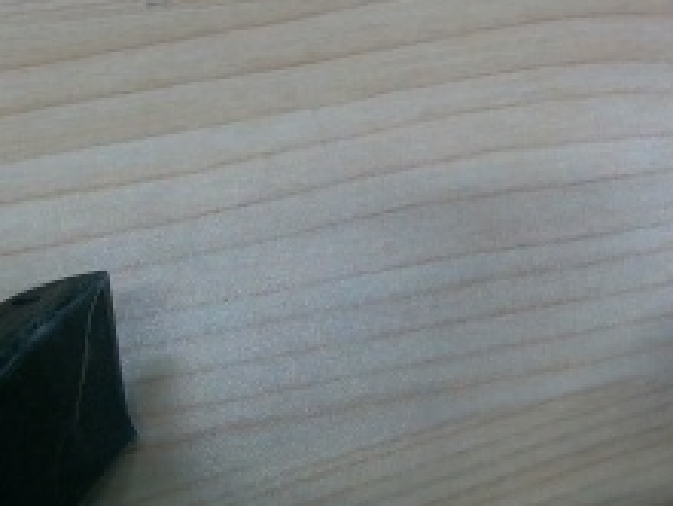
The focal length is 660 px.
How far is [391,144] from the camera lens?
120mm

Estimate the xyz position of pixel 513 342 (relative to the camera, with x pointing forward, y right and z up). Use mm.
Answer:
(103, 28, -14)

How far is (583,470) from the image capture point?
94 mm

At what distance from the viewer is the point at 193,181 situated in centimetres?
11.9

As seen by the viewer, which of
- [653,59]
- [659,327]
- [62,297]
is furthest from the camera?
[653,59]

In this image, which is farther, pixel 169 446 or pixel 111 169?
pixel 111 169

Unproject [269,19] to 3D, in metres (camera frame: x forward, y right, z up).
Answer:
(0.134, -0.013, 0.046)

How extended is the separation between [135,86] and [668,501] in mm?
116

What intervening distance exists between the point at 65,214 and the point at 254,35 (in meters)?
0.050

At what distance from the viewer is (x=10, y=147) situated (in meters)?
0.125

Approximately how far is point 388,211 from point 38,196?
61 millimetres

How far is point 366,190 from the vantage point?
11.6 centimetres

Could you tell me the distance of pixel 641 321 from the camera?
0.103 meters

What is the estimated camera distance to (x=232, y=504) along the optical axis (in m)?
0.095

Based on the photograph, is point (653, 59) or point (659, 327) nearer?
point (659, 327)

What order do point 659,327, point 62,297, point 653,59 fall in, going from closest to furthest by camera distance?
point 62,297 < point 659,327 < point 653,59

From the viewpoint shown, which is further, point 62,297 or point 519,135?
point 519,135

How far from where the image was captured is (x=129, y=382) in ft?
0.342

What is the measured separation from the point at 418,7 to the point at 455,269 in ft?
0.190

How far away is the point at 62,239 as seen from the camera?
0.116m

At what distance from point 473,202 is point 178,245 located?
2.00 inches

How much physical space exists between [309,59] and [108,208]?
47 millimetres

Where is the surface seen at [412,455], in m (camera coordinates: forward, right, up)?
(0.096, 0.011, -0.030)
